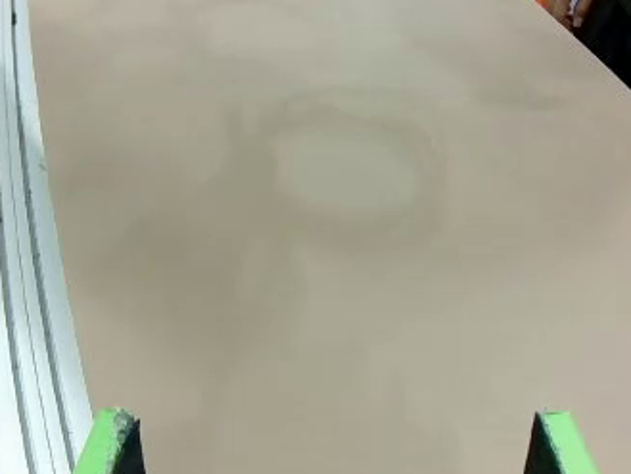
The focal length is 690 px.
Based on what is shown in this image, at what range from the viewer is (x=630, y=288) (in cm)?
48.4

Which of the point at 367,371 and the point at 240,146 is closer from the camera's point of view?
the point at 367,371

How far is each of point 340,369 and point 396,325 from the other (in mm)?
51

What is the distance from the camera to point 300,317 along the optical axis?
414 millimetres

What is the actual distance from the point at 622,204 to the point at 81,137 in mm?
441

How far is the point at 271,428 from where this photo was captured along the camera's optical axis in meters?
0.360

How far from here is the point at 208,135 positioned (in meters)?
0.519

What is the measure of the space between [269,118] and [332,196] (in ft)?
0.315

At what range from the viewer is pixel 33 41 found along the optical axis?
1.886 feet

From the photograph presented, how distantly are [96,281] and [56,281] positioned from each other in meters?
0.191

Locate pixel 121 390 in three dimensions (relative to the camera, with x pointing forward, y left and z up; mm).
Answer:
(359, 104, -82)

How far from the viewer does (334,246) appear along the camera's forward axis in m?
0.459

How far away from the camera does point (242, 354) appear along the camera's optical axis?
390 millimetres

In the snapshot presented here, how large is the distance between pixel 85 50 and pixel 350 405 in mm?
390

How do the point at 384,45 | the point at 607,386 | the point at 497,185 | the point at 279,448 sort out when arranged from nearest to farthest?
the point at 279,448 < the point at 607,386 < the point at 497,185 < the point at 384,45

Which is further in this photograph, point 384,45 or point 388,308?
point 384,45

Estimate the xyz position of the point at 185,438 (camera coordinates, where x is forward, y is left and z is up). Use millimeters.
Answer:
(347, 68, -104)

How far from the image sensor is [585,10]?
1.023 meters

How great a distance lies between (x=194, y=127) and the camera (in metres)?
0.523

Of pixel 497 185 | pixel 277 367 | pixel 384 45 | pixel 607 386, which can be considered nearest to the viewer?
pixel 277 367

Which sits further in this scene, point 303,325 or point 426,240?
point 426,240

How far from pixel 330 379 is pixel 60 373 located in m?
0.247

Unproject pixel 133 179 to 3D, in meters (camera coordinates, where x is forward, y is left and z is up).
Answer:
(0.472, 0.127, 0.040)
